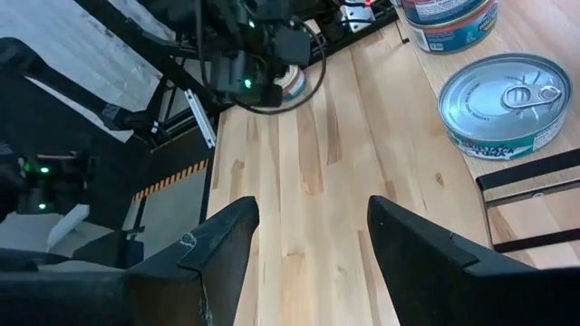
Question: depth of the point at (258, 247)
Say it as you would aloud.
Answer: Twenty inches.

Question: depth of the point at (224, 216)
Say it as you would aloud.
Answer: Three inches.

Question: depth of the point at (574, 98)
Say it as you would aloud.
Answer: Nine inches.

